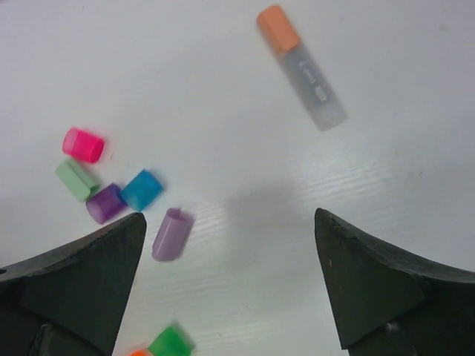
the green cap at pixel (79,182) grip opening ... 2 centimeters
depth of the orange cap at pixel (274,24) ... 25 centimeters
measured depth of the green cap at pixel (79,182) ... 26 centimeters
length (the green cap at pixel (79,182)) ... 4 centimeters
